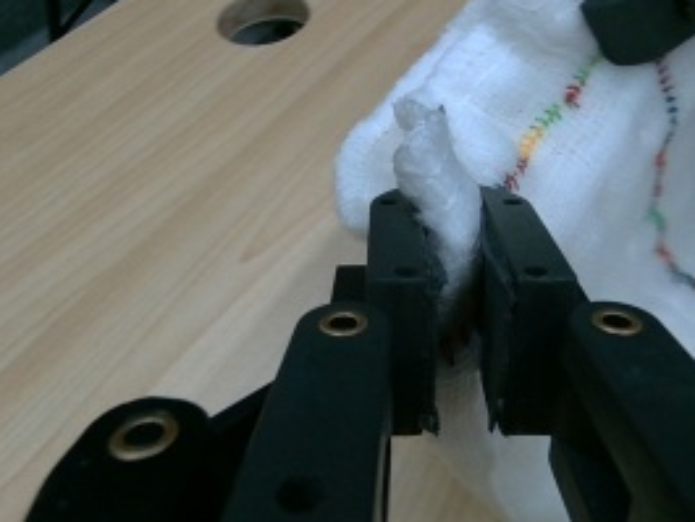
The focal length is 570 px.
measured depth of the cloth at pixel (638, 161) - 13.9 centimetres
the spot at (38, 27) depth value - 155.7 centimetres
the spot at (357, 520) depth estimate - 4.9 centimetres
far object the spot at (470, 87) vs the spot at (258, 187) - the spot at (258, 187)
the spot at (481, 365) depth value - 9.3 centimetres
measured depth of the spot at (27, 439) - 18.8 centimetres
